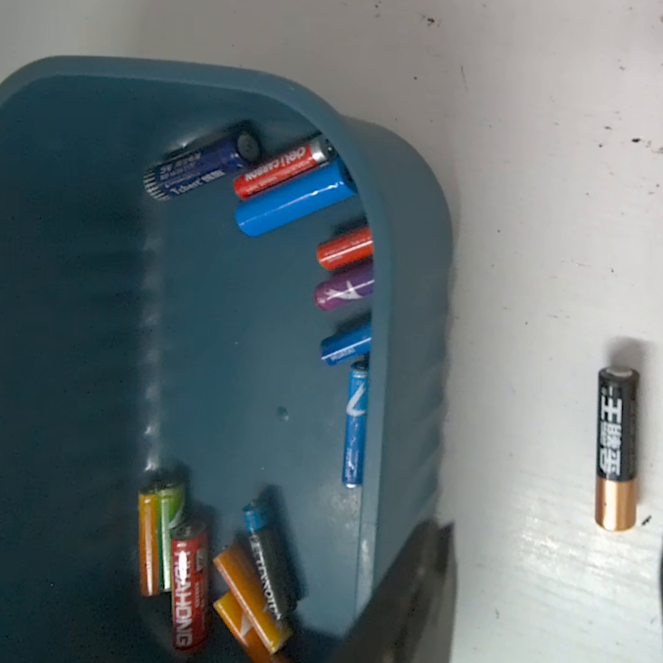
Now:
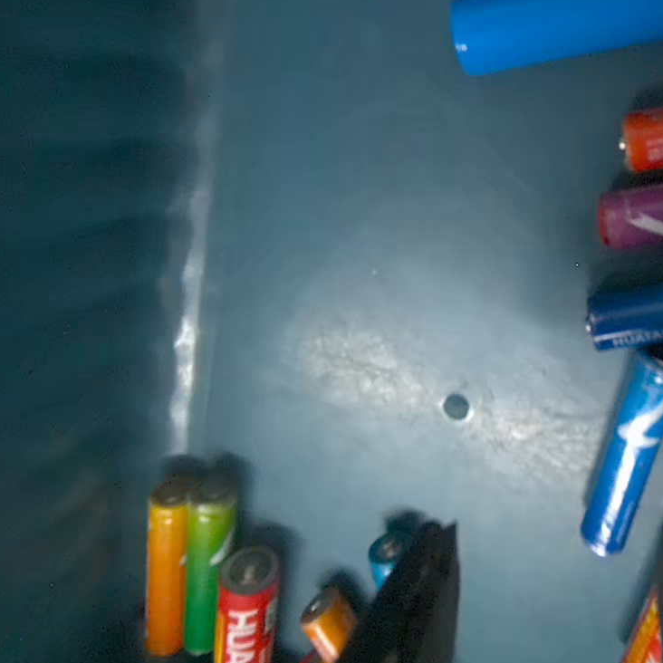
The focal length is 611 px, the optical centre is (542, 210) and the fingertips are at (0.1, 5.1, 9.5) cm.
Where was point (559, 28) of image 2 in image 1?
[283, 209]
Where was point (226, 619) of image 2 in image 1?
[175, 558]
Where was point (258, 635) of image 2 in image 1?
[193, 570]
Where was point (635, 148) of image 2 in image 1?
[322, 258]
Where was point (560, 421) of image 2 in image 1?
[323, 412]
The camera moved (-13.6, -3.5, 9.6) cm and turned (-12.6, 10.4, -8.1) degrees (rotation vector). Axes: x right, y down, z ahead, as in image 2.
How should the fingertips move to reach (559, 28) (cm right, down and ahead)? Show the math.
In image 1: (283, 209)
Lens distortion: small
Corrected for the turn = (283, 209) rotated by (12.6, -10.4, 8.1) degrees = (141, 14)
Disparity in x = 141 - 559 = -418 px
Pixels from centre = 141 - 542 = -401 px
Depth = (focal length · move right - pixels from centre · move ahead) / disparity = (611 · (-13.6) - (-401) · 9.6) / (-418) = (-8309.6 - (-3849.6)) / (-418) = -4460 / (-418) = 10.7 cm
Right of the camera ≈ 0.3 cm
Down from the camera ≈ -3.0 cm
Offset = (right, down, depth) - fingertips = (0.3, -3.0, 10.7) - (0.1, 5.1, 9.5) = (0.2, -8.1, 1.2) cm
Between the fingers? no
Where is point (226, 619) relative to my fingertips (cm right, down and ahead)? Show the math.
In image 1: (175, 558)
Lens distortion: small
Corrected for the turn = (175, 558) rotated by (12.6, -10.4, 8.1) degrees = (8, 369)
Disparity in y = 369 - 619 = -250 px
Pixels from centre = 369 - 210 = 159 px
Depth = (focal length · move down - pixels from centre · move ahead) / disparity = (611 · (-3.5) - 159 · 9.6) / (-250) = (-2138.5 - 1526.4) / (-250) = -3664.9 / (-250) = 14.7 cm
Right of the camera ≈ -7.6 cm
Down from the camera ≈ 9.2 cm
Offset = (right, down, depth) - fingertips = (-7.6, 9.2, 14.7) - (0.1, 5.1, 9.5) = (-7.7, 4.1, 5.2) cm
Between the fingers? no
